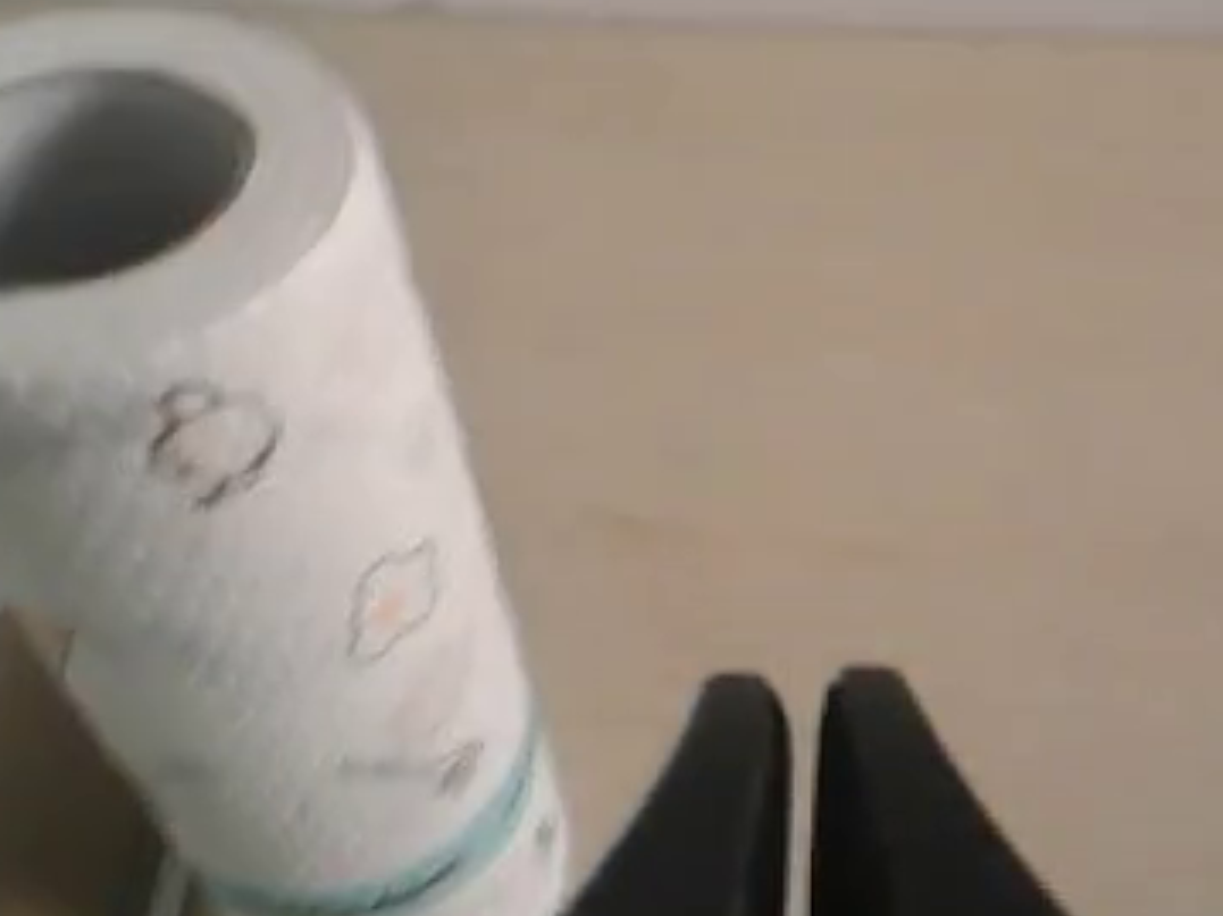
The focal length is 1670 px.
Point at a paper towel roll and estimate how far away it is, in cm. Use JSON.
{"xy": [97, 243], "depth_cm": 27.8}
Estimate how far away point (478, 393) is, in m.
0.551
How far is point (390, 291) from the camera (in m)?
0.265
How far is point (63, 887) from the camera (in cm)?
39.7
